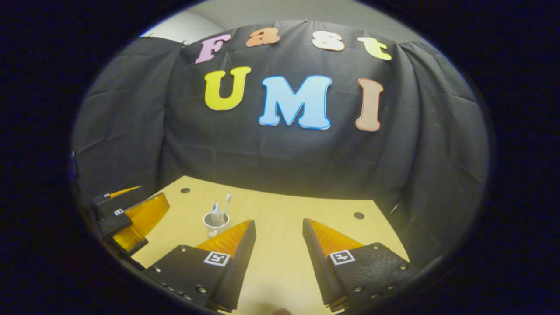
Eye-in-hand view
Work out how far the point at (267, 100) is from the camera's viewpoint.
Roughly 27.3 inches.

distance camera the point at (197, 236)
Roughly 13.5 inches.

At what distance from the camera does the point at (257, 195) appear?
Roughly 25.6 inches.

How far would I have to move to get from the point at (297, 79) to the point at (257, 195) in a straight line?
Roughly 28.5 inches.

Quick one: depth of the point at (339, 175)?
Roughly 26.9 inches.

